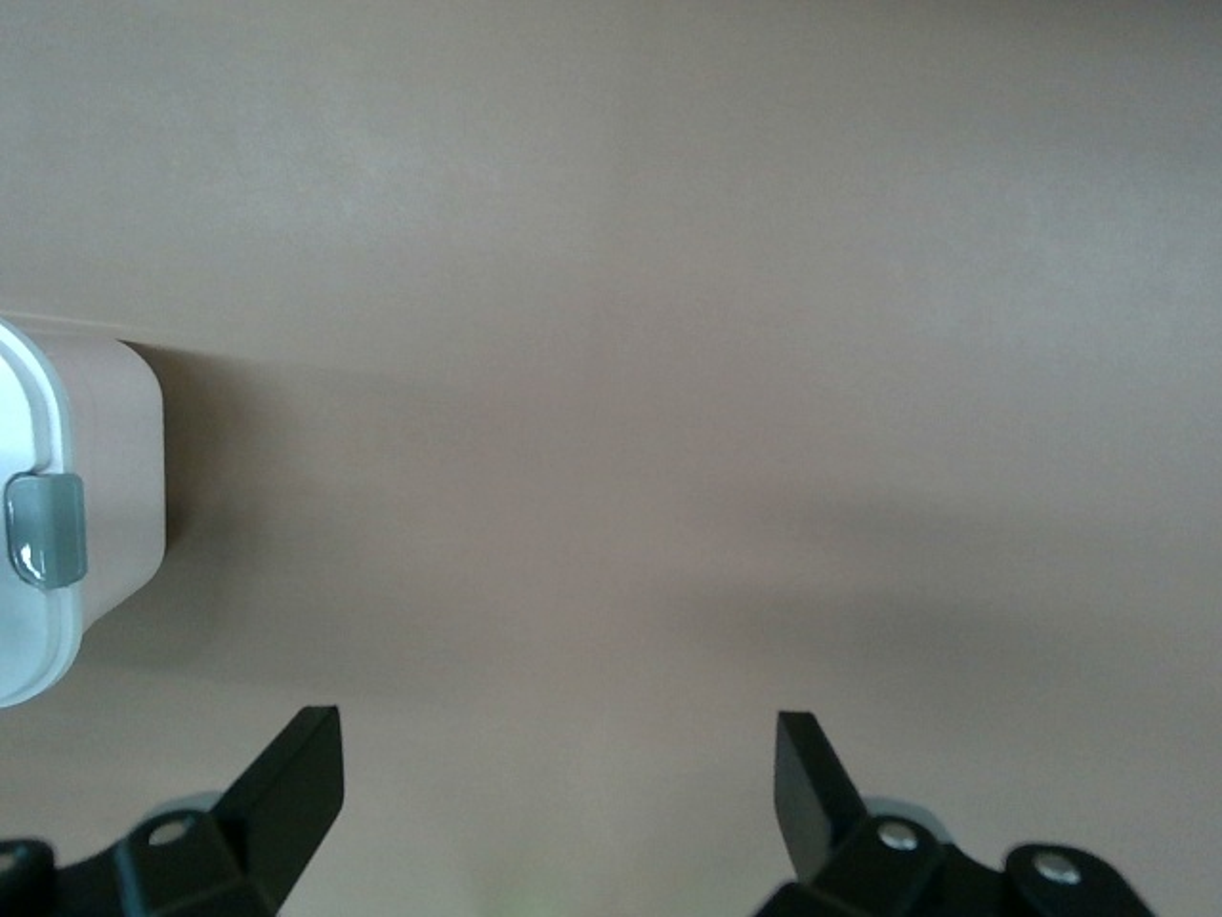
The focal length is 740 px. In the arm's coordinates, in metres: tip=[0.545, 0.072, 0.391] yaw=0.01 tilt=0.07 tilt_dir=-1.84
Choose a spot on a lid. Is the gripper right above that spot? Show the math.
Lid: at (41, 488)
Going straight down, the gripper lands at: (605, 447)
Gap right in the picture ≈ -0.311 m
Gap up in the picture ≈ 0.003 m
Picture right, in the arm's axes = (cos(yaw), sin(yaw)) = (cos(0.01), sin(0.01)) = (1.000, 0.010)
Picture up, in the arm's axes = (-sin(yaw), cos(yaw)) = (-0.010, 1.000)
Move = gap right × picture right + gap up × picture up = -0.311 × (1.000, 0.010) + 0.003 × (-0.010, 1.000) = (-0.311, 0.000) m
Goal = tip + move = (0.545, 0.072) + (-0.311, 0.000) = (0.234, 0.072) m
Distance to move = √((-0.311)² + 0.000²) = 0.311 m
Lined up (within 0.02 m)? 0.311 ≥ 0.02, so no
